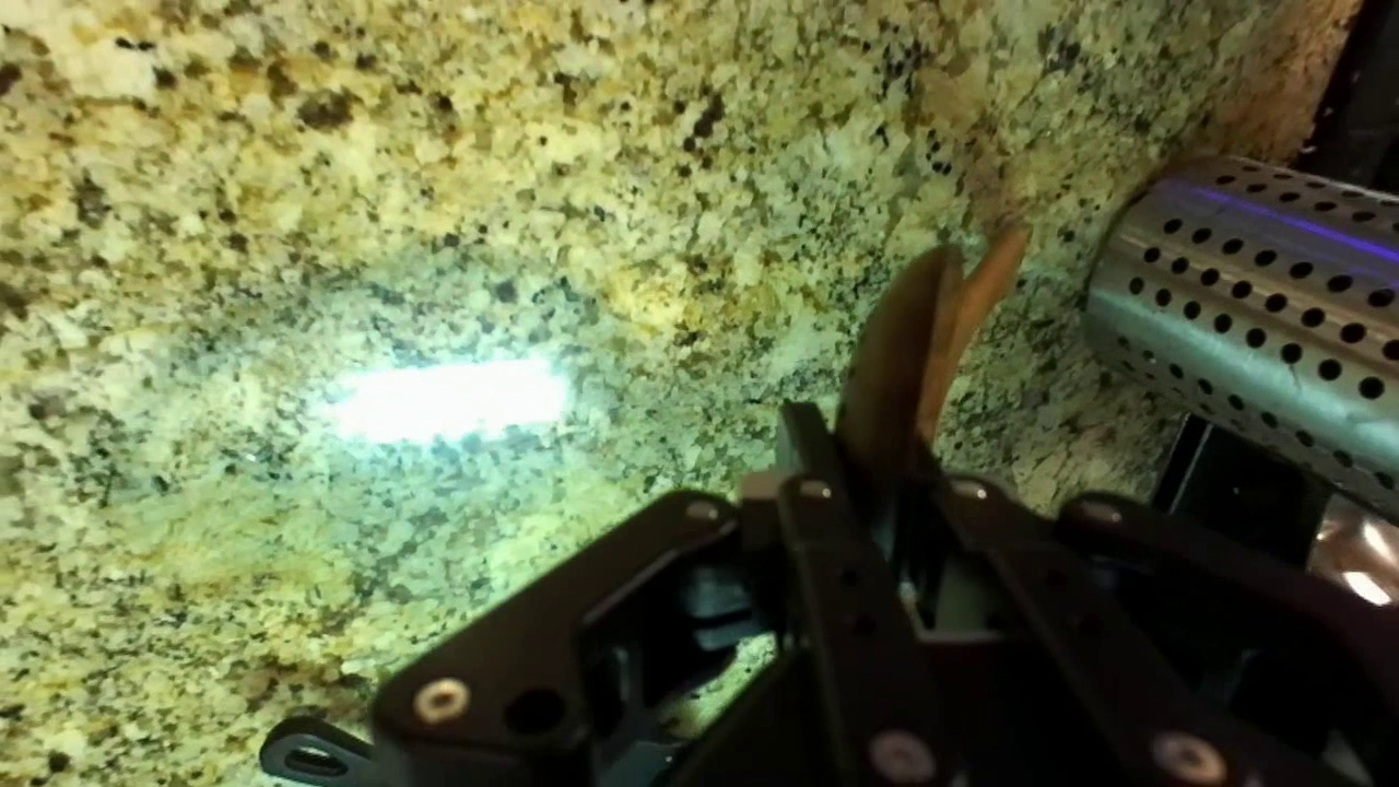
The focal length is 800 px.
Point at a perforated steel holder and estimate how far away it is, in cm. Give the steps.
Location: (1258, 318)
Opposite edges: (1236, 431), (1296, 172)
Apparent size = √((1296 − 1236)² + (431 − 172)²) = 266 px
Actual size ≈ 11.6 cm
Depth = focal length × actual size / apparent size = 800 × 11.6 / 266 = 34.9 cm
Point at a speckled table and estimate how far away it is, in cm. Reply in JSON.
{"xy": [437, 218], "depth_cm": 27.3}
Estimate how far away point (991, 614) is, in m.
0.099
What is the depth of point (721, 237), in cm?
31.7
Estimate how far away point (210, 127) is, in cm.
23.8
